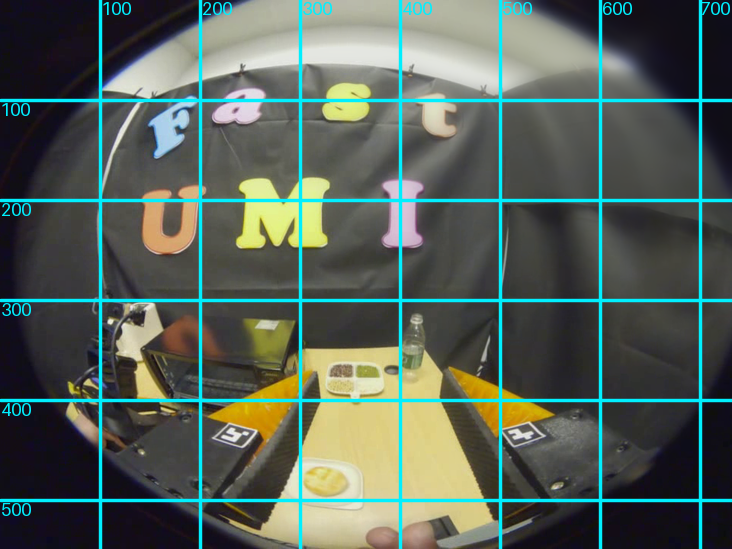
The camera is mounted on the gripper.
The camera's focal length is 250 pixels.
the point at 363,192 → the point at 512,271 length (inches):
28.2
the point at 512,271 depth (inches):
35.3
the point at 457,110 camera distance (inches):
34.7
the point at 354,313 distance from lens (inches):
37.2
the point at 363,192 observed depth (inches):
36.2
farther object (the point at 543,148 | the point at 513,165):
point at 513,165
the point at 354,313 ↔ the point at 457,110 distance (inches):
47.6
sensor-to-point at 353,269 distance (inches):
37.0
